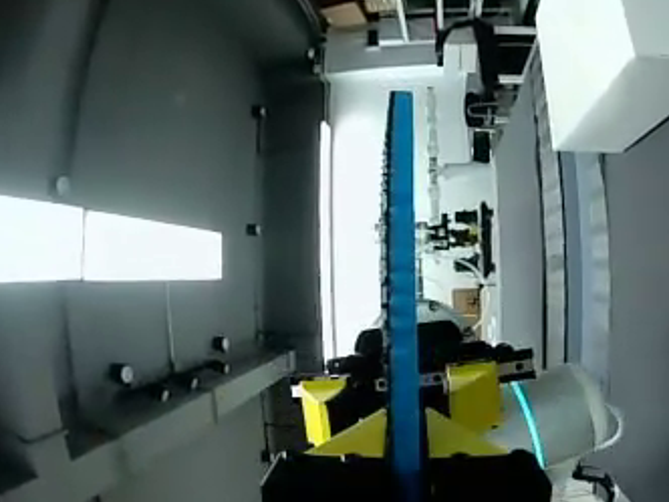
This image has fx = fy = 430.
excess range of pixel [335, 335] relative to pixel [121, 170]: 2.0 m
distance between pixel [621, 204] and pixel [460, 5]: 4.1 m
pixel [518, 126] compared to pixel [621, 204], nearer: Pixel [621, 204]
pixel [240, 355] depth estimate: 4.6 m
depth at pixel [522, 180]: 1.6 m
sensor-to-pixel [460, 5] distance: 3.8 m
